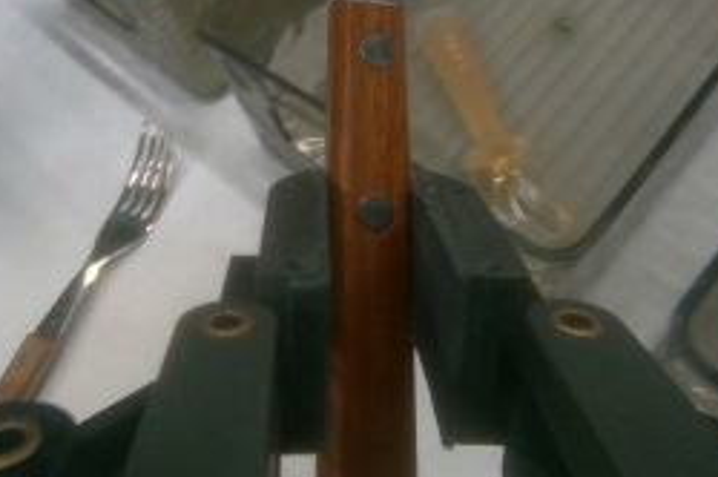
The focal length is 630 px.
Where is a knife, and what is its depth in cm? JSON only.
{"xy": [366, 458], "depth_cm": 8.3}
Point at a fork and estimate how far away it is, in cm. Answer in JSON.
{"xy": [133, 214], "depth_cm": 28.1}
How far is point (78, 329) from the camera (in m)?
0.261
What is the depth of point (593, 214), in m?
0.235
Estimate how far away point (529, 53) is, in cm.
27.9
